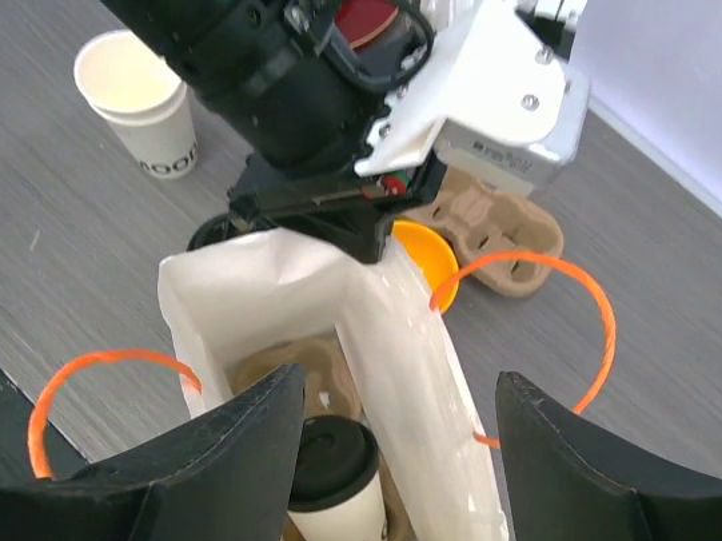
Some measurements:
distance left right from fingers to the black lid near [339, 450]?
left 1.9 in
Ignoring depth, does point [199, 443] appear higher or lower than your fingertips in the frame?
lower
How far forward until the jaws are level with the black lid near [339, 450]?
3.5 in
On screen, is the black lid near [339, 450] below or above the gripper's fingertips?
below
